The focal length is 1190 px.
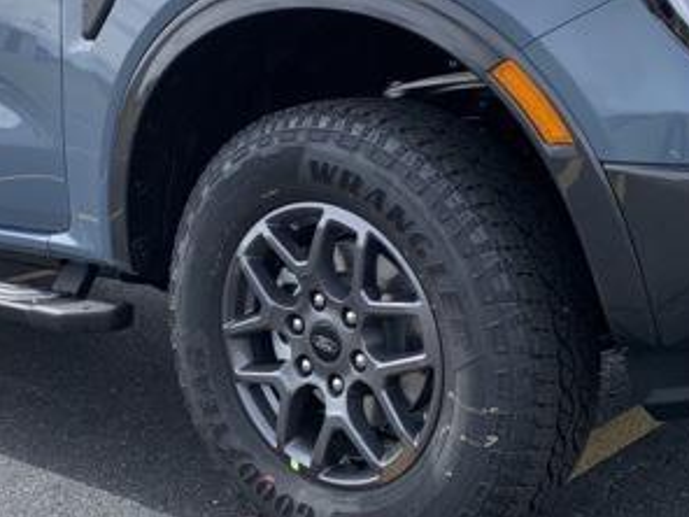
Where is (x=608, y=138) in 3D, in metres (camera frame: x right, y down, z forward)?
(0.43, -0.20, 1.95)

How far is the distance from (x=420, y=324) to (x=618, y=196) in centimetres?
45

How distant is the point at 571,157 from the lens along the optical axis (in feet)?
6.53

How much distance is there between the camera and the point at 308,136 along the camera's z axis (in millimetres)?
2293

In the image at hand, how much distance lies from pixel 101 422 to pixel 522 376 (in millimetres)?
1647

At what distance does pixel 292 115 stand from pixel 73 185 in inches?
25.3

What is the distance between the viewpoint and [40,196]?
2.82m

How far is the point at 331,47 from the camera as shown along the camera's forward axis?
2629mm

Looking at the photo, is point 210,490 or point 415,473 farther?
point 210,490

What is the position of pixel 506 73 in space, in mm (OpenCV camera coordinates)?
(275, -315, 2030)

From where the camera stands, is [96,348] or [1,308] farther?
[96,348]

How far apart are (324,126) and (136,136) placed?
0.50m

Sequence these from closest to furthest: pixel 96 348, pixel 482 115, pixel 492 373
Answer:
pixel 492 373 < pixel 482 115 < pixel 96 348

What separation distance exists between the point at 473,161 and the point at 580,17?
347mm

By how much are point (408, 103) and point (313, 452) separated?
2.34 ft

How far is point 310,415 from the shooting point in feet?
8.10

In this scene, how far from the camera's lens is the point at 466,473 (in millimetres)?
2154

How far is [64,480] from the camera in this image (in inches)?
116

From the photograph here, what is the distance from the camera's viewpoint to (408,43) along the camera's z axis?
2510 millimetres

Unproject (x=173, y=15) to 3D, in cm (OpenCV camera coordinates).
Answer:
(-36, -51, 244)

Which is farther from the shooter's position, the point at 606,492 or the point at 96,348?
the point at 96,348

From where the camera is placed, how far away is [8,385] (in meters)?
3.73

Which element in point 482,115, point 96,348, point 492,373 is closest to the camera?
point 492,373
